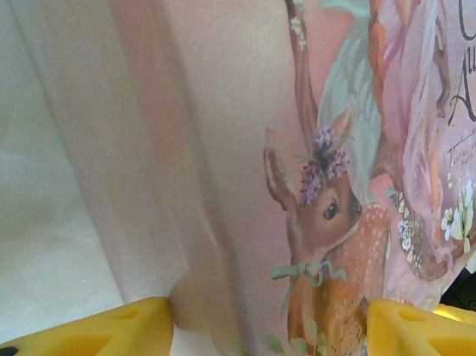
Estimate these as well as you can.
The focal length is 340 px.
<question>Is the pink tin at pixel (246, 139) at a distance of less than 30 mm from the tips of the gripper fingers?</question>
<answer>no</answer>
